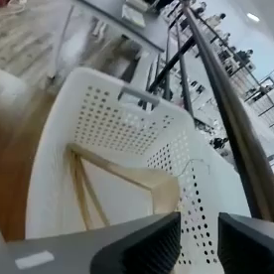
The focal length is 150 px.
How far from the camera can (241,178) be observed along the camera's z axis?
0.29m

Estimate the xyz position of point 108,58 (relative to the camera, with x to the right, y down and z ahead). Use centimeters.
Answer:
(-43.8, -105.1, 203.5)

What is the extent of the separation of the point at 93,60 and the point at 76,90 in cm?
188.0

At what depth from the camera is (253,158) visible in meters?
0.28

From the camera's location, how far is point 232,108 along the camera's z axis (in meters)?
0.39

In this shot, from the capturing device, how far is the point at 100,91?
29.4cm

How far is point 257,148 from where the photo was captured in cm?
28.8

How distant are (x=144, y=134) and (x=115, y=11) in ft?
3.54

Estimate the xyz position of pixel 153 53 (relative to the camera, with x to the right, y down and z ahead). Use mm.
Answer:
(85, -627, 1069)

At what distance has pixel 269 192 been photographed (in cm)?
22.0

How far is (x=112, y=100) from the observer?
12.21 inches

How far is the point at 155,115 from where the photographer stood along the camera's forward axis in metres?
0.34

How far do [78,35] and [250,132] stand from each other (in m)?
2.41

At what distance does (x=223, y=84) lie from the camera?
47.1 cm

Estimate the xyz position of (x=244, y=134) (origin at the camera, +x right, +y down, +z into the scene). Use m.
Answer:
(0.278, -0.008, 0.323)
